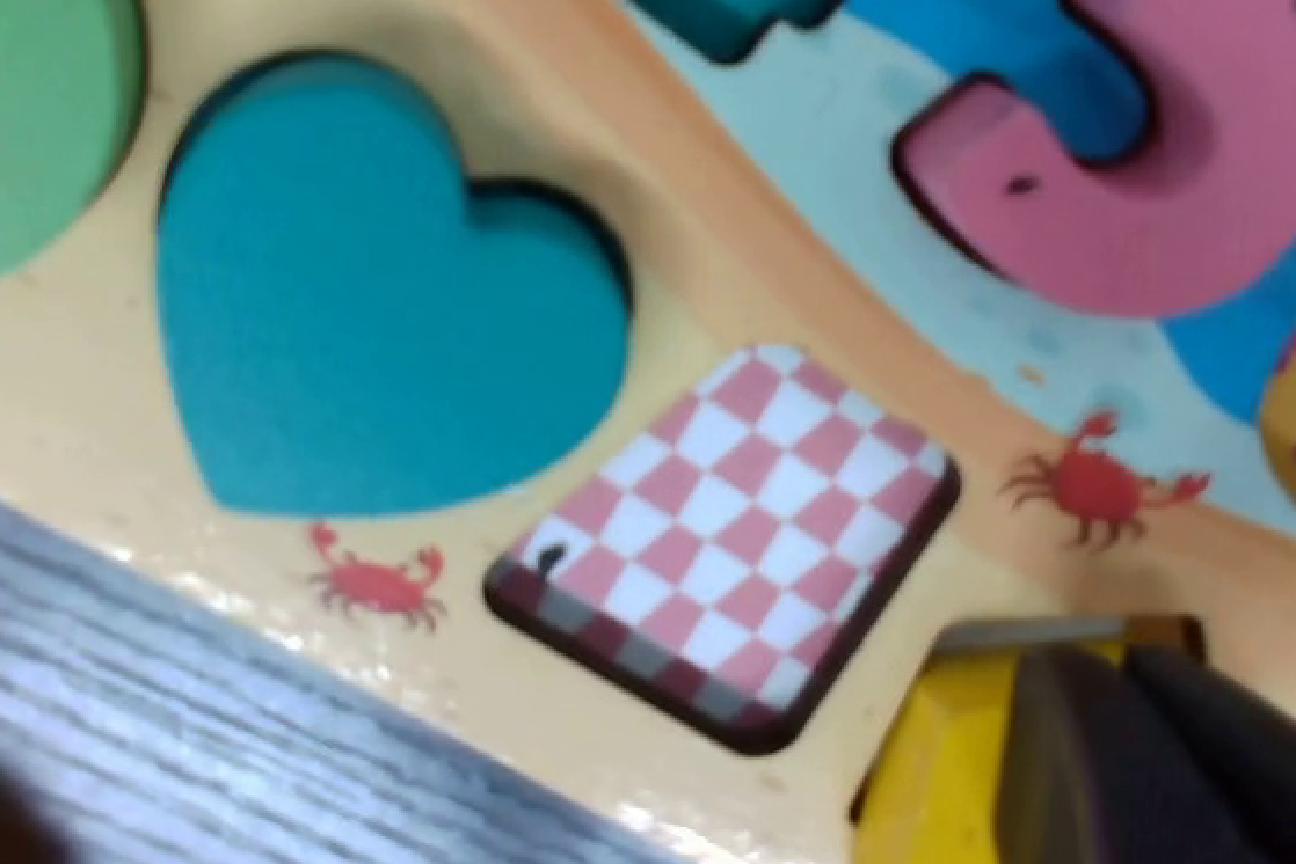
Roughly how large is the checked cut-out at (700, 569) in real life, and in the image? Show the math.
Physical span ≈ 3.2 cm
Edge pixels: (622, 683), (832, 377)
Span in the image = sqrt((832 - 622)^2 + (683 - 377)^2) = 371 px
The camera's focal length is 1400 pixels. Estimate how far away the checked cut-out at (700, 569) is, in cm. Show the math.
Depth = focal length * physical span / span in the image = 1400 * 3.2 / 371 = 12.1 cm
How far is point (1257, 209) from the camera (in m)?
0.10
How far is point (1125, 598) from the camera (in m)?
0.12
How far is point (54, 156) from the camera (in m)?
0.09
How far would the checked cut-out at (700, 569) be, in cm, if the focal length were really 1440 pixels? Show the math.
Depth = focal length * physical span / span in the image = 1440 * 3.2 / 371 = 12.4 cm
